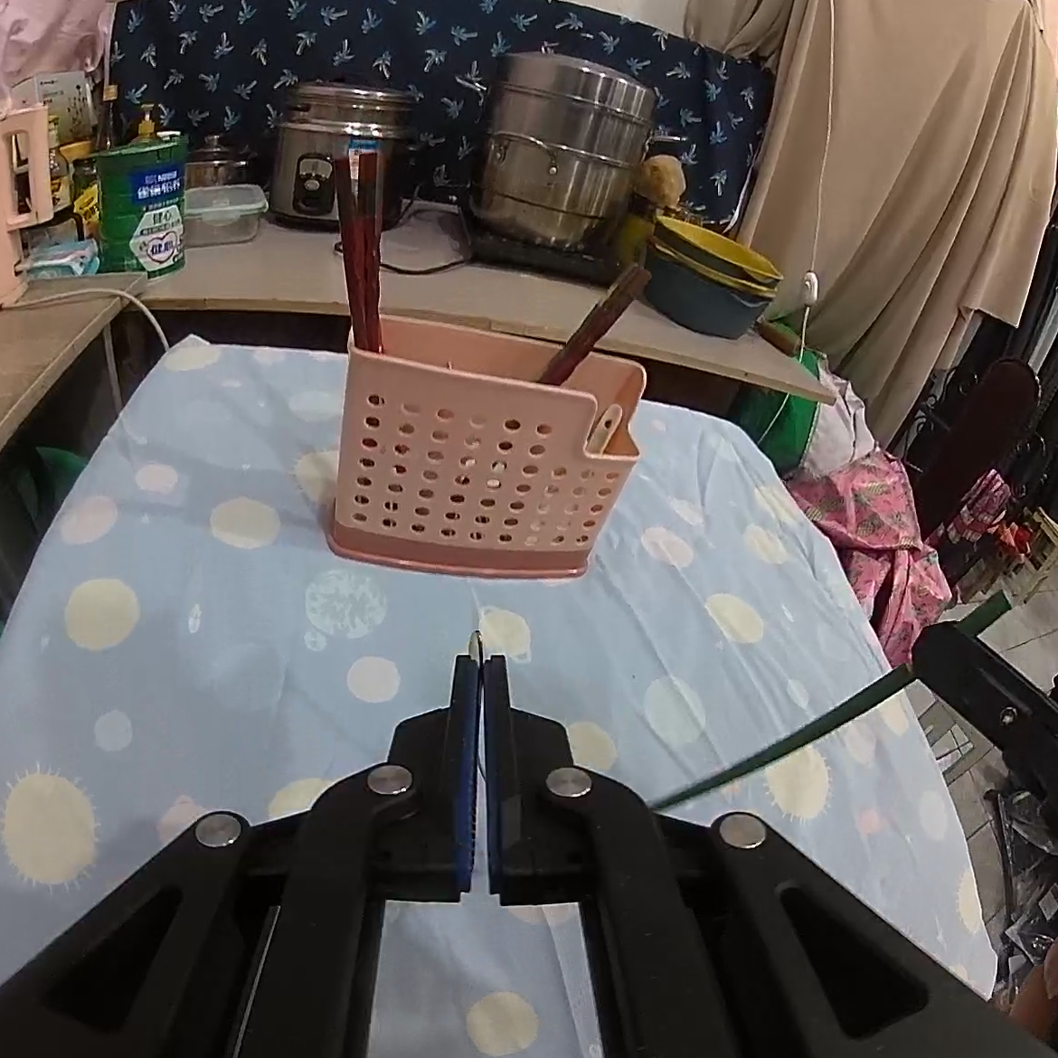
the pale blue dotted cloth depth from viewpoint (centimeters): 28
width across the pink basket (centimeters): 18
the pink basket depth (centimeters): 32
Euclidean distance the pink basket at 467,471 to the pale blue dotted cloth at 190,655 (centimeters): 19
